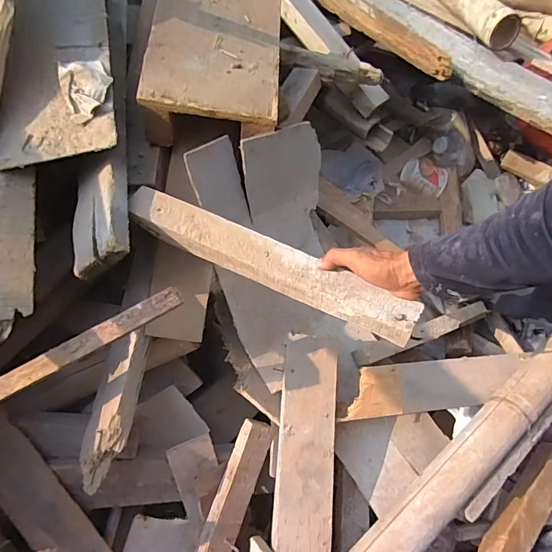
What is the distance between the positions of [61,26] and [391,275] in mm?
602

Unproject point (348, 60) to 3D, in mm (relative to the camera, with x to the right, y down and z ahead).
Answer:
(159, -455, 884)

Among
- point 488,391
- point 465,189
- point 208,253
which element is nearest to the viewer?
point 208,253

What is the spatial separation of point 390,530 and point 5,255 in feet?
2.259

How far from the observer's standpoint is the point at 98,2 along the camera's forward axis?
670 millimetres

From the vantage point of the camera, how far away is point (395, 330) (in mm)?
504

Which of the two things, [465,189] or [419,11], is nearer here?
[419,11]

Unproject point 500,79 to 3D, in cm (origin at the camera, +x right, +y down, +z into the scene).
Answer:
(54.5, -47.3, 96.5)

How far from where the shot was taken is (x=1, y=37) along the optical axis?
1.874ft

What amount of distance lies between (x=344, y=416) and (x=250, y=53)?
2.137 ft

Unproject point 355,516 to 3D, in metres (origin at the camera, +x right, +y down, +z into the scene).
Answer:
(0.153, 0.461, 0.729)

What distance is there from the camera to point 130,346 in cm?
67.7

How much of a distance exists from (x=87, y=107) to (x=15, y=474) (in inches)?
22.99

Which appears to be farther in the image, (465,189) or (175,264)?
(465,189)

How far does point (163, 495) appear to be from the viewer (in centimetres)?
76.7

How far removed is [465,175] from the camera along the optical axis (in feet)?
4.324

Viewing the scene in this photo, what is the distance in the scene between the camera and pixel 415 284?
0.490 metres

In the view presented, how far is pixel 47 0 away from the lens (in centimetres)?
66.4

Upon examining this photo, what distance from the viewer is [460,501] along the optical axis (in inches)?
24.71

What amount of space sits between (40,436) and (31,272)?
0.336 meters

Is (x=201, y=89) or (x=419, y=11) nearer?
(x=201, y=89)

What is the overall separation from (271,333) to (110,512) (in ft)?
1.454

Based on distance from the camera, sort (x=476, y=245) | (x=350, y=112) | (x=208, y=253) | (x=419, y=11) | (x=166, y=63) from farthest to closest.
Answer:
(x=419, y=11)
(x=350, y=112)
(x=166, y=63)
(x=208, y=253)
(x=476, y=245)
